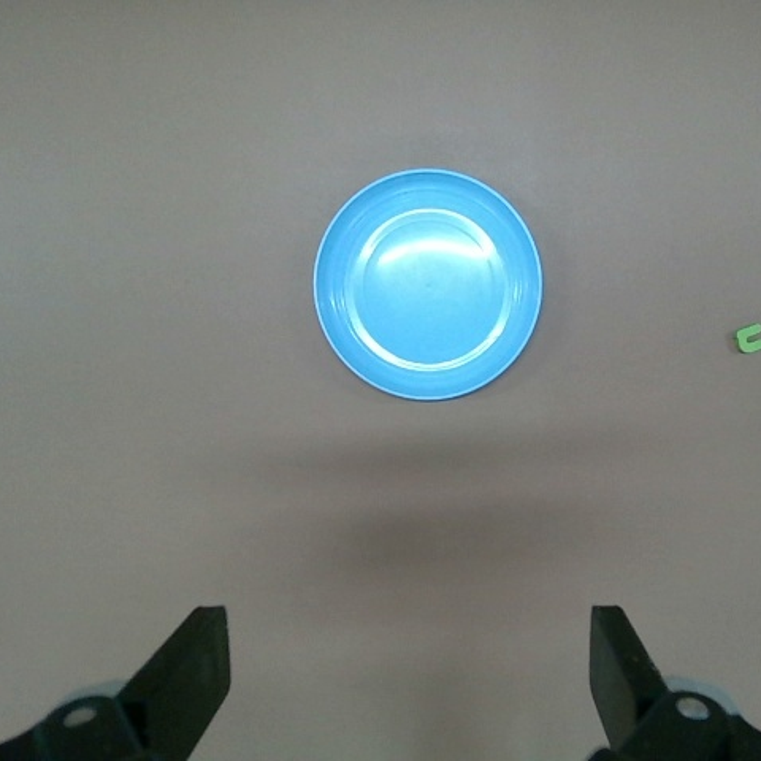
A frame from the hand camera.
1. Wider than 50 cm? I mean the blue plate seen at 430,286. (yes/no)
no
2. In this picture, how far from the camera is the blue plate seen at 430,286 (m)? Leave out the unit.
0.550
